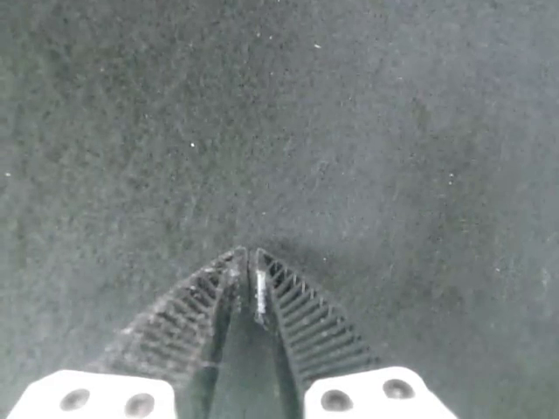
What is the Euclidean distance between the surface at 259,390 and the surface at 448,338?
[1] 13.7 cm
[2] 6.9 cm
[2]
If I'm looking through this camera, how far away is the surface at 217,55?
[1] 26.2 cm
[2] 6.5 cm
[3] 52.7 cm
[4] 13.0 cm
[4]
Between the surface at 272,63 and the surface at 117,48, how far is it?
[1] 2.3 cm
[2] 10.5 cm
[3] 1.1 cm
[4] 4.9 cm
[4]
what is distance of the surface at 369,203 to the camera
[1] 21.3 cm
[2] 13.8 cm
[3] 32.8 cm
[2]
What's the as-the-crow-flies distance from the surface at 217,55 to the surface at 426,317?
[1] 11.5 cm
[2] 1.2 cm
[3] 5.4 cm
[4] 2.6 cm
[1]
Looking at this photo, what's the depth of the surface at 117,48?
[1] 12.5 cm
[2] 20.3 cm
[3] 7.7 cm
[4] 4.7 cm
[1]
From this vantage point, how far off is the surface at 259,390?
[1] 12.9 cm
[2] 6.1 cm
[1]
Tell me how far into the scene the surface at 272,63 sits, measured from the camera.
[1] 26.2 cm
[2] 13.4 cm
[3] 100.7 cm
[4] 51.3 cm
[2]
